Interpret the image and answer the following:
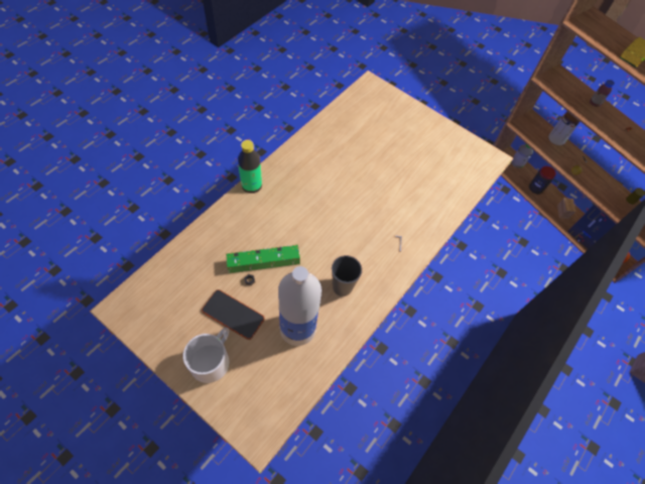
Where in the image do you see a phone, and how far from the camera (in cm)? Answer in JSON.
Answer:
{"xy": [233, 314], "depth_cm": 119.6}

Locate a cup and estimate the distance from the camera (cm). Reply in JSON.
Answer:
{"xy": [347, 273], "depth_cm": 124.3}

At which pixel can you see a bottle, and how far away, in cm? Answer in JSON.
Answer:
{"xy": [250, 168], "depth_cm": 128.2}

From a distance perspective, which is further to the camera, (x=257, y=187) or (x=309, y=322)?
(x=257, y=187)

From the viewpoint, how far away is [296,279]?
36.16 inches

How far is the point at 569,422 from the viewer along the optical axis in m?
1.85

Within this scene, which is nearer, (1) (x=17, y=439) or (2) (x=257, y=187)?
(2) (x=257, y=187)

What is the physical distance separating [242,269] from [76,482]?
3.477 feet

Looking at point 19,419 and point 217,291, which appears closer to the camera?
point 217,291

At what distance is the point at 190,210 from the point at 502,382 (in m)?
1.48

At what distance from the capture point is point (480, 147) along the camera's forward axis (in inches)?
59.59

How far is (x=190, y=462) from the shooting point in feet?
5.62

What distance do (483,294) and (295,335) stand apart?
1.24m

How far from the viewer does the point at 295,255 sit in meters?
1.25

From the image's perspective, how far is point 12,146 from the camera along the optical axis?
7.631 ft

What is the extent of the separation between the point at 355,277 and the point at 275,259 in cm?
20.6

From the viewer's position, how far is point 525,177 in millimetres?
2404

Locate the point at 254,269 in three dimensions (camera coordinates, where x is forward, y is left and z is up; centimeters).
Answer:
(126.1, 17.5, -7.1)

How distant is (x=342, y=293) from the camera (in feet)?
4.02

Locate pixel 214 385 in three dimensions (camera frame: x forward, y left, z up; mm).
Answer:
(1118, 247, -328)
